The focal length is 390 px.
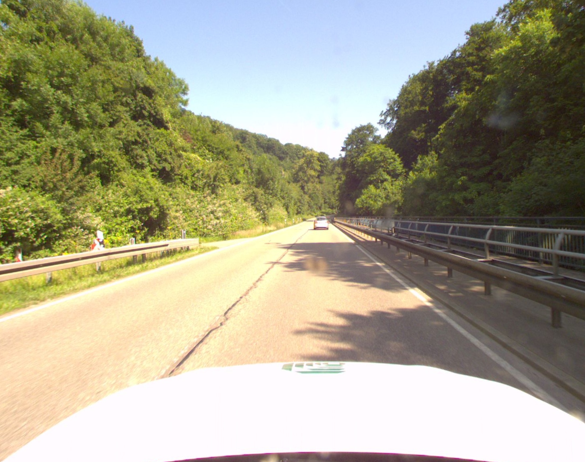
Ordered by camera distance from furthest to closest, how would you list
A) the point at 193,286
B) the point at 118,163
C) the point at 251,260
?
the point at 118,163 > the point at 251,260 > the point at 193,286

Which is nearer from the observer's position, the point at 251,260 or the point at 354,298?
the point at 354,298

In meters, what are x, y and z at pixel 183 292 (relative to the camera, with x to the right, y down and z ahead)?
(-1.93, 1.08, 7.15)

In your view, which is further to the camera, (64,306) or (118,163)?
(118,163)

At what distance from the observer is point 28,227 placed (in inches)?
565

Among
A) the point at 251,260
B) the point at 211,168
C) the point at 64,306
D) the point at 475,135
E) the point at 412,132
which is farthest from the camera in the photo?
the point at 412,132

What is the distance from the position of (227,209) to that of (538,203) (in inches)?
853

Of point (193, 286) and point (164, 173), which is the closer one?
point (193, 286)

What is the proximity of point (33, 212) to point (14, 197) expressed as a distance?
909 mm

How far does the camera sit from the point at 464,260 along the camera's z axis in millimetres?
6887

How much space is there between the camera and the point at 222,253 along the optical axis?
15.5 m

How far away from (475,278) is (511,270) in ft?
7.32

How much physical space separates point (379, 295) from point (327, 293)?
2.93 feet

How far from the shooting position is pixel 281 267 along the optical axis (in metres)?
10.4

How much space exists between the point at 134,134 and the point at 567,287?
1012 inches

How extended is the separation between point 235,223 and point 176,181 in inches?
235

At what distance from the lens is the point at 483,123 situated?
3643cm

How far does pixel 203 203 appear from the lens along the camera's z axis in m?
31.4

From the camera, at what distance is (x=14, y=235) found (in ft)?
48.4

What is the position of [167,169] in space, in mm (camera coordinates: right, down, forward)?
(-8652, -4279, 27551)

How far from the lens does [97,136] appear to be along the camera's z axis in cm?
2146

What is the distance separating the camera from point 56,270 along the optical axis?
955 cm

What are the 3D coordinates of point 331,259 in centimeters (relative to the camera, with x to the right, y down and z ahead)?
(128, 87, 1234)
